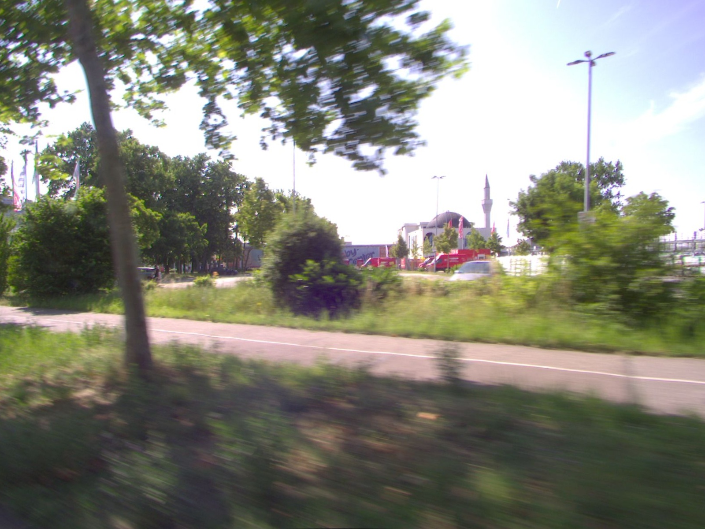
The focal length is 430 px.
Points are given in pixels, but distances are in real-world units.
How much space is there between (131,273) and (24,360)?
2.61 metres

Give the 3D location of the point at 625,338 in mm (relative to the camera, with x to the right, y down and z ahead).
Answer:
(4973, 1294, 8043)

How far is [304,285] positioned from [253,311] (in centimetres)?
199

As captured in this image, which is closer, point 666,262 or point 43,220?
point 666,262

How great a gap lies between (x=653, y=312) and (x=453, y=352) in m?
4.30

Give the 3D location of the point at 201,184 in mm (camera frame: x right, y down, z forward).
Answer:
(-27943, -14237, 79306)

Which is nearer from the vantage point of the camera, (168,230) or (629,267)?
(629,267)

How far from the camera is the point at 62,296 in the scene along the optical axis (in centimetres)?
1896

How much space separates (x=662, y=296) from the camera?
8.55m

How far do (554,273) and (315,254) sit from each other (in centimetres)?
675

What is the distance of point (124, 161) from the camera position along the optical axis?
15.6ft

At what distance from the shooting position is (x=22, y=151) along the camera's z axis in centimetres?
712

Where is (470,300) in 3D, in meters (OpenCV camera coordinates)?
(2.93, 0.87, 10.86)

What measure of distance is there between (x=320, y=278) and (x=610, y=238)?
7.10 m

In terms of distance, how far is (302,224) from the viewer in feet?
43.8

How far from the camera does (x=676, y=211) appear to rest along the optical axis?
43.3 metres

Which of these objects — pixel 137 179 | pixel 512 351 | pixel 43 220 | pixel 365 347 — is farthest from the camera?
pixel 137 179

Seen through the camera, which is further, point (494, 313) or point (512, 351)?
point (494, 313)

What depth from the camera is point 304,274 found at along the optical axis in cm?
1259

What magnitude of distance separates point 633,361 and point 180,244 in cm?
5301

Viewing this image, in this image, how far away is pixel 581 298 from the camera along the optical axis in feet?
31.6

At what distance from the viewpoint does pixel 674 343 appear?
756cm

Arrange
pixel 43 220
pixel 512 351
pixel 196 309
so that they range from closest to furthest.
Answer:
pixel 512 351, pixel 196 309, pixel 43 220
